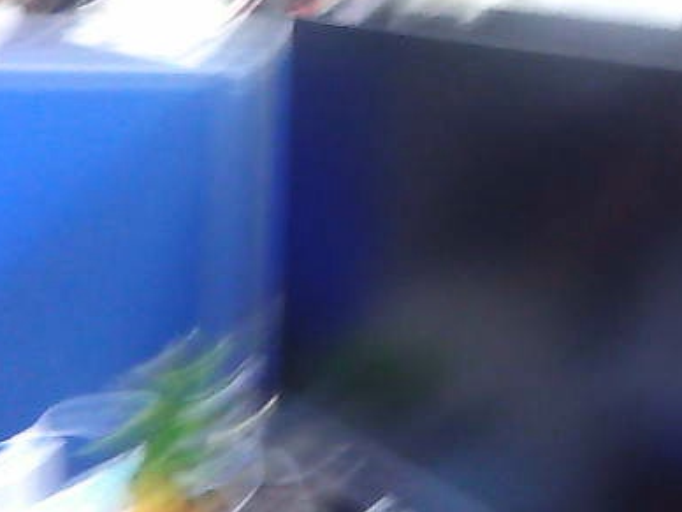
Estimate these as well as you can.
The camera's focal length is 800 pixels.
What distance separates the spot at pixel <326, 373> from the spot at pixel <203, 257>?
(A) 19.6 centimeters
(B) 33.6 centimeters
Answer: (B) 33.6 centimeters
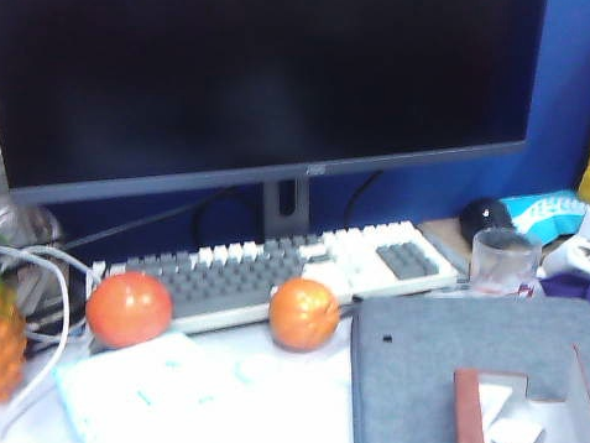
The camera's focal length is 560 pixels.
What distance separates the spot at pixel <134, 227> from the spot at pixel <40, 225>?
(A) 12.3 centimeters
(B) 26.5 centimeters
(C) 57.3 centimeters
Answer: (A) 12.3 centimeters
